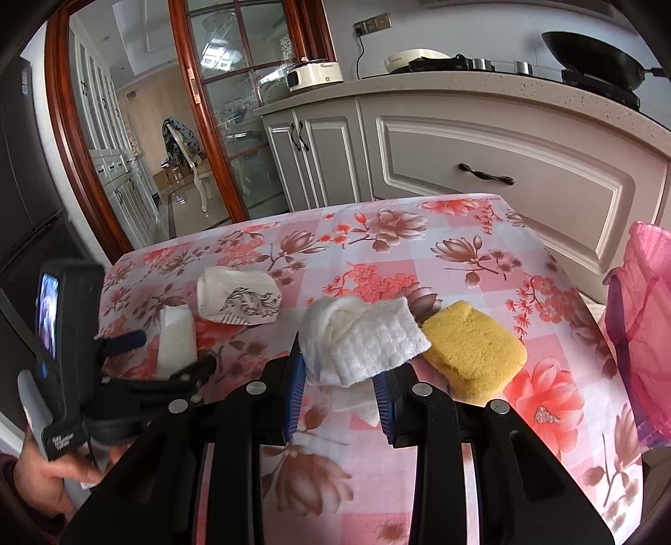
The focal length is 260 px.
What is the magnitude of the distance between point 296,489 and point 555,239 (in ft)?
1.783

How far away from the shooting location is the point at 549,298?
0.588 feet

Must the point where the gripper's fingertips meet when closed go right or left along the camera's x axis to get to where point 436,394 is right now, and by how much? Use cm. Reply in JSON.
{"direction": "right", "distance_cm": 3.1}

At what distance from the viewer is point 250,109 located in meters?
1.215

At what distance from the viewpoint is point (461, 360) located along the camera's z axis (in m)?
0.133

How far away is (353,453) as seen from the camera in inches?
5.13

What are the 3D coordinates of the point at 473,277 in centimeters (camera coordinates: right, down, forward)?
(12.8, 0.0, 22.1)

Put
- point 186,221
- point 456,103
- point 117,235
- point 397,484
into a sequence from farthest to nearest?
point 186,221
point 117,235
point 456,103
point 397,484

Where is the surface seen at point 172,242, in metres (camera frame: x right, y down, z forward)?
(-0.328, -0.069, 0.435)

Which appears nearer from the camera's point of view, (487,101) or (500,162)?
(487,101)

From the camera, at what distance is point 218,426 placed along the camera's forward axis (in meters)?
0.058

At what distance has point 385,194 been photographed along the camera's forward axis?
2.395 ft

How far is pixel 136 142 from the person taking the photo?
10.969 feet

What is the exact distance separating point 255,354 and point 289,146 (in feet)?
3.508

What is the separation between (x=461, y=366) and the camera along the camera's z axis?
0.130 m

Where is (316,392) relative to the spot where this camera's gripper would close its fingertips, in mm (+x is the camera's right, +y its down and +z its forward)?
(-15, 44, 38)

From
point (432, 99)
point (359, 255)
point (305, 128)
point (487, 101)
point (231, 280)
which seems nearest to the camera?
point (231, 280)

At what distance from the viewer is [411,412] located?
7.0 cm

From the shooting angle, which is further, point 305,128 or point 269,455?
point 305,128

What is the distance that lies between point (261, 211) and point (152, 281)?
133.7cm

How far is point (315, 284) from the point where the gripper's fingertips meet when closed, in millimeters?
132

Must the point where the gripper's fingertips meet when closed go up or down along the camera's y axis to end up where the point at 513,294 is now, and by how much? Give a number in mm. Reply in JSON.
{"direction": "up", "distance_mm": 20}

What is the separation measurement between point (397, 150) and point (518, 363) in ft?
1.980

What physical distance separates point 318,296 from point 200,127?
4.374 feet

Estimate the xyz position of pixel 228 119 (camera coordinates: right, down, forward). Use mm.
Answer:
(-612, -884, 1162)

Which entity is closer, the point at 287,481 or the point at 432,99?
the point at 287,481

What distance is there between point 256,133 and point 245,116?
13.4cm
